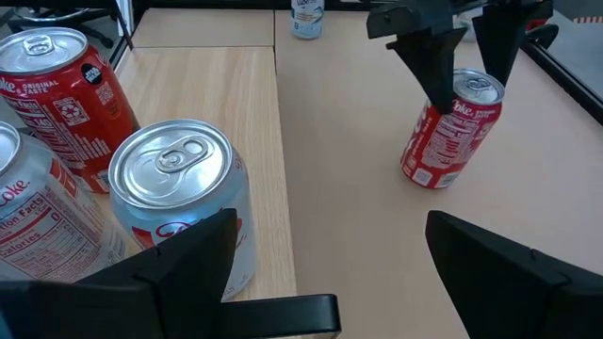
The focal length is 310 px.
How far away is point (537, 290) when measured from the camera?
63mm

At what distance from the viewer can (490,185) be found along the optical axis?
0.36 metres

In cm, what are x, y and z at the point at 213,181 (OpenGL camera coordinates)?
(-4.2, -0.5, -14.4)

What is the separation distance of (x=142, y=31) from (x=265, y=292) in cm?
53.0

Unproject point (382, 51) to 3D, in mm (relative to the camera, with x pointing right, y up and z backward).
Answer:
(144, 219, -559)

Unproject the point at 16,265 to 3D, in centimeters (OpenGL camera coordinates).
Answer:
(-15.1, -4.9, -16.1)

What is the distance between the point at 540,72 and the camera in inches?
21.72

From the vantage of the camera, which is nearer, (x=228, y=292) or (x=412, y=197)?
(x=228, y=292)

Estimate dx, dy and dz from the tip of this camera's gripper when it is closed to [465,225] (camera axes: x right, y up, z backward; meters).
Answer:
(0.038, 0.002, 0.017)

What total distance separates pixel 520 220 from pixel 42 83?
0.44 metres

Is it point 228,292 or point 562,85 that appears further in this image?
point 562,85

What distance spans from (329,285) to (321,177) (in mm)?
124

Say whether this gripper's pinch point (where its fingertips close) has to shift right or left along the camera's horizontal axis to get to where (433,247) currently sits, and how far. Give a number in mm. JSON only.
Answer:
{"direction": "right", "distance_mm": 33}

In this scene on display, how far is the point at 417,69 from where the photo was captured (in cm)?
27.6

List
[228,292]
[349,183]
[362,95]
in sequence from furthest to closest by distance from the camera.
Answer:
[362,95]
[349,183]
[228,292]

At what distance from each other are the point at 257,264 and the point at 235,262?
0.201 feet

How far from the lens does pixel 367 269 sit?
0.28 m

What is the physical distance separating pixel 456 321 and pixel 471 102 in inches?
7.46

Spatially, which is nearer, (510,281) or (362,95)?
(510,281)

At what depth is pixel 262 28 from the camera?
57.8 centimetres

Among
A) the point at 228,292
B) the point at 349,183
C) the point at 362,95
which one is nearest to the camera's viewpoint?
the point at 228,292

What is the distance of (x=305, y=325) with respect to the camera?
11.8cm

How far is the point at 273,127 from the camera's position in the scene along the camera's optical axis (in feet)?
1.14

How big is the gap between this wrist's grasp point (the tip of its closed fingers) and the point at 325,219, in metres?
0.20

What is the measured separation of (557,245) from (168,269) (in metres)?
0.38

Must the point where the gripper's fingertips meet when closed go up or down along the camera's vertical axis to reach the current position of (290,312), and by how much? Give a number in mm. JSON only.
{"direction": "down", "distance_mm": 37}

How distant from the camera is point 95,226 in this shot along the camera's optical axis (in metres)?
0.20
